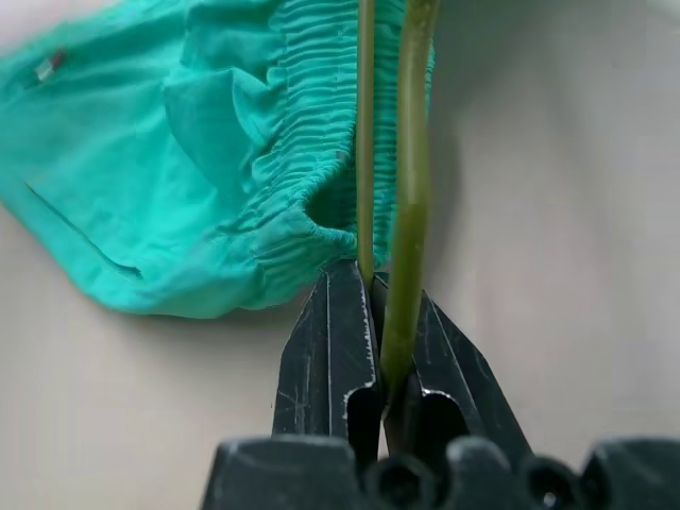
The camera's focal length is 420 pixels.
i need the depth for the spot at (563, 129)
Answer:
16.7 cm
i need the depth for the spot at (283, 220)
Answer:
10.1 cm
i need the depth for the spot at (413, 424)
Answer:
6.2 cm
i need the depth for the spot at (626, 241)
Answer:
13.9 cm
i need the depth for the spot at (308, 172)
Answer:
10.7 cm
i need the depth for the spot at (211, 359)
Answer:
14.5 cm
